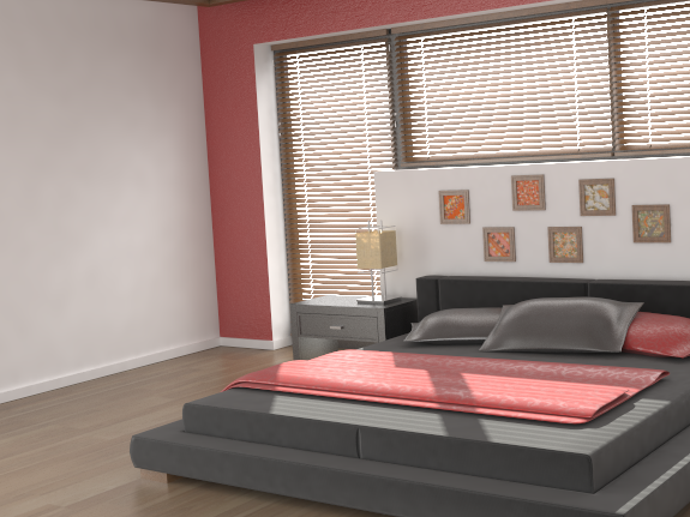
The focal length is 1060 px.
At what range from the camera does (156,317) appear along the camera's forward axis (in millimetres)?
7183

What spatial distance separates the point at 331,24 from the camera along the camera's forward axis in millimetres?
6784

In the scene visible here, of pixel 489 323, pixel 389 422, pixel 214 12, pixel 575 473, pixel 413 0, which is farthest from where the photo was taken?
pixel 214 12

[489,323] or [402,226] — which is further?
[402,226]

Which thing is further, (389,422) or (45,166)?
(45,166)

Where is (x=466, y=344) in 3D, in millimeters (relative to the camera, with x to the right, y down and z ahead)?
(621, 442, 5474)

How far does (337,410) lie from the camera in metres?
4.24

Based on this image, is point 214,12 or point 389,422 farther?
point 214,12

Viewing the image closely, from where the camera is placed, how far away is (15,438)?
5.35 m

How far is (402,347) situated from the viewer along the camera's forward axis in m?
5.51

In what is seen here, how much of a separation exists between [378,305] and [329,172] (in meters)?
1.33

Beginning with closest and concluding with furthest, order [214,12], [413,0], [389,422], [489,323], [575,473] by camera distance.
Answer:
[575,473], [389,422], [489,323], [413,0], [214,12]

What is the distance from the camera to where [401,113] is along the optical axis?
22.3ft

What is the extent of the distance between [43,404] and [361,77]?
284 cm

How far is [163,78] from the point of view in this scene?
7.20m

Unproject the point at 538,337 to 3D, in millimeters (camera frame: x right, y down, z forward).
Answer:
(927, 379, 5126)

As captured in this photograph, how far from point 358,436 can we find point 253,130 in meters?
3.68

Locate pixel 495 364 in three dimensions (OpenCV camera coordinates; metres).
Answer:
(0.67, 0.47, 4.78)

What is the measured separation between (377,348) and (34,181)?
239 centimetres

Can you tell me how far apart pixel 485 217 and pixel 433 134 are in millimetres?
760

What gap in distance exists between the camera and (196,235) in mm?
7476

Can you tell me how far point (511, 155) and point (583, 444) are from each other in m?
3.02

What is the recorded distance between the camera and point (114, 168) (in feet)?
22.5
